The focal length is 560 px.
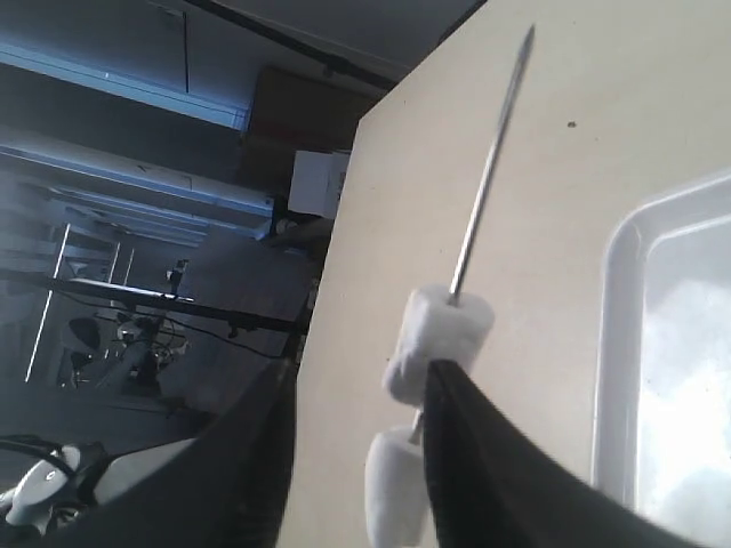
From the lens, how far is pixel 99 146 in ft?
9.598

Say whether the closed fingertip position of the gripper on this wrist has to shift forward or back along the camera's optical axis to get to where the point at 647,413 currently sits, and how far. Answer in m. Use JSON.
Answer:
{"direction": "forward", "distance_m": 0.132}

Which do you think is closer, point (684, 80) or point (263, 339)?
point (684, 80)

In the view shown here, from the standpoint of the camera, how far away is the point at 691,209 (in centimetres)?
25.1

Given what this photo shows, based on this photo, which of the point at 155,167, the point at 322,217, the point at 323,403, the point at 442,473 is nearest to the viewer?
the point at 442,473

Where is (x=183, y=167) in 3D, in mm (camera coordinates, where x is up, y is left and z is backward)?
(443, 963, -3013)

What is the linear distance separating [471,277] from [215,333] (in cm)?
171.0

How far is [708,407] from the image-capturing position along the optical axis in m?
0.225

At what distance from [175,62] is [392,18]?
117.8 cm

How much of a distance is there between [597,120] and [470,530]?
314 mm

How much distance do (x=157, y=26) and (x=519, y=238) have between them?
76.47 inches

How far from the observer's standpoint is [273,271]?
2.187 meters

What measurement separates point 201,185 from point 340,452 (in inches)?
113.68

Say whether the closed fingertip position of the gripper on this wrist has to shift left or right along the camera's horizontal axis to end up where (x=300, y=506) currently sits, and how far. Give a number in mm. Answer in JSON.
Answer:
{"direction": "left", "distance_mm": 84}

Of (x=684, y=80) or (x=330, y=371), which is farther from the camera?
(x=330, y=371)

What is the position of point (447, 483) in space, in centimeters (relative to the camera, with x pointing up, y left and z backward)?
(-4.0, -1.4, -9.7)

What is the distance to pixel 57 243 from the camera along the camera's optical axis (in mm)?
3677

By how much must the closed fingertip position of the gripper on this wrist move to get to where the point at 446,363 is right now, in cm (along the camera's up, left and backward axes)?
(0.9, -1.7, 0.6)

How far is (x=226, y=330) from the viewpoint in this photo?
2005 mm

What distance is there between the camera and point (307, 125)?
6.682 feet

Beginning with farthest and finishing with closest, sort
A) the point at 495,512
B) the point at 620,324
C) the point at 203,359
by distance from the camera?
the point at 203,359 > the point at 620,324 > the point at 495,512

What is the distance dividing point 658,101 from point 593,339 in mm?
130

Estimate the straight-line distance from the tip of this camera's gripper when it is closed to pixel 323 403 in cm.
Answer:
68.3

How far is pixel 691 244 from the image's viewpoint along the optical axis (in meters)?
0.252

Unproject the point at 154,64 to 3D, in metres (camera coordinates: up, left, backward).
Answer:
(0.755, 0.849, -2.302)

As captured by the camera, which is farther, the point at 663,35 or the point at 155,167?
the point at 155,167

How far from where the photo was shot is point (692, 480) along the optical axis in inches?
8.77
